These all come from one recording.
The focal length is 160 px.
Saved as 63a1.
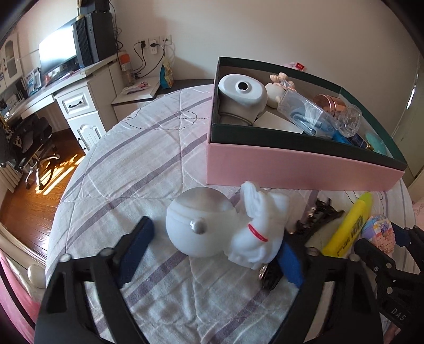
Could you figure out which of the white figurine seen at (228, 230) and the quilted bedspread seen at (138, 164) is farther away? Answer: I'd go with the quilted bedspread.
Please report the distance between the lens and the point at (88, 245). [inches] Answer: It's 3.7 inches away.
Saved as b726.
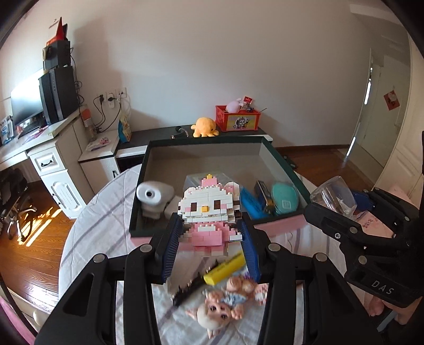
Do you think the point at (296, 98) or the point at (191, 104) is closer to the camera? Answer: Looks like the point at (191, 104).
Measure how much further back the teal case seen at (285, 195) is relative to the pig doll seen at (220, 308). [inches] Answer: Around 5.1 inches deeper.
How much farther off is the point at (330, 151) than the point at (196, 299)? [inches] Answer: I'd say 75.3 inches.
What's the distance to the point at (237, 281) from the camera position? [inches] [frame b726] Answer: I'd say 5.9 inches.
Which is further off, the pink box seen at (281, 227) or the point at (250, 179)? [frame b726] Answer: The point at (250, 179) is further away.
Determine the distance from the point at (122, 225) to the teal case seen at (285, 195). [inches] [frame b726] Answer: approx 11.3 inches
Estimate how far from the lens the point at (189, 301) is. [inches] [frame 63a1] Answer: Somewhere near 3.1 inches.
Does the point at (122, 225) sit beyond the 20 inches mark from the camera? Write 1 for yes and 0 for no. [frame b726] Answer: 0
